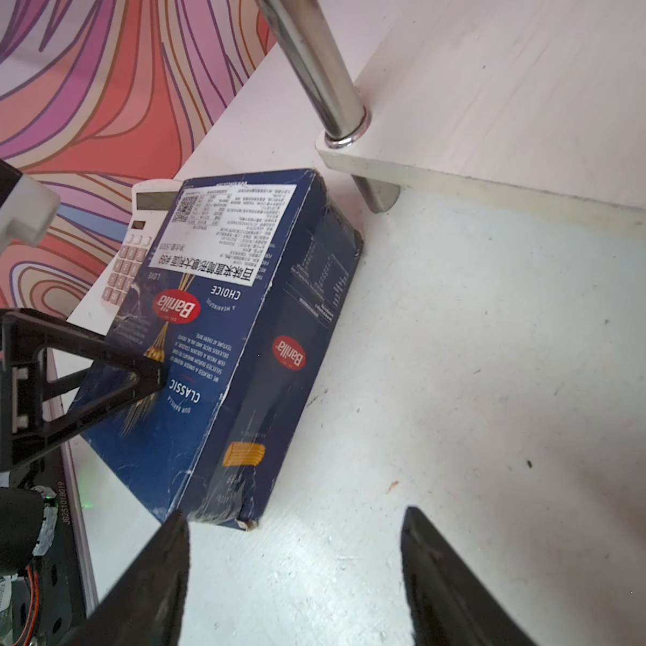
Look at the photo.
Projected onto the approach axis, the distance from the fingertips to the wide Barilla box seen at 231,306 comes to 12.9cm.
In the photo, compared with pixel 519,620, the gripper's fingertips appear higher.
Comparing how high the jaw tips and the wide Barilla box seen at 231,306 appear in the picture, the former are lower.
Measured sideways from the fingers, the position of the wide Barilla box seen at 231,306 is 3.7cm left.
